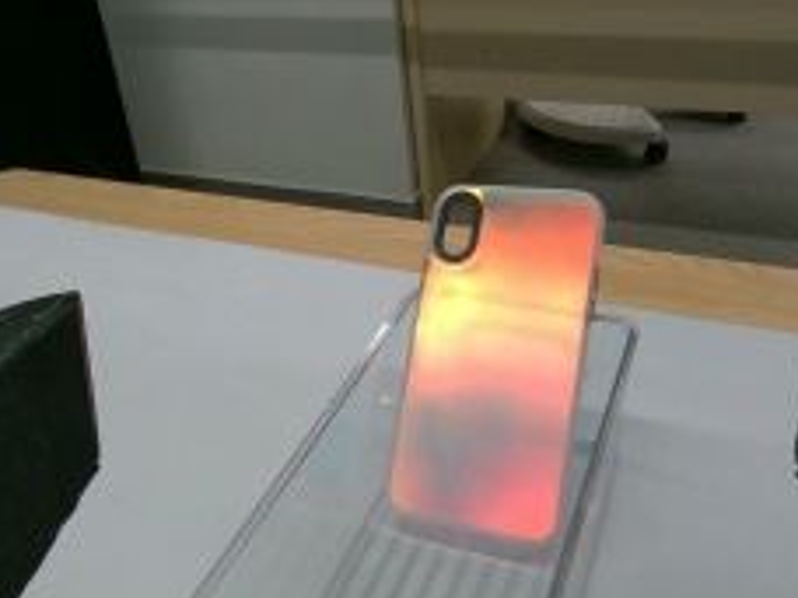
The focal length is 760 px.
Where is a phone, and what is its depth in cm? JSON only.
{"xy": [530, 323], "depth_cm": 30.9}
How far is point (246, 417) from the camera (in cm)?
38.8
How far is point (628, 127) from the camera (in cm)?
180.7
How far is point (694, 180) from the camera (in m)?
1.782
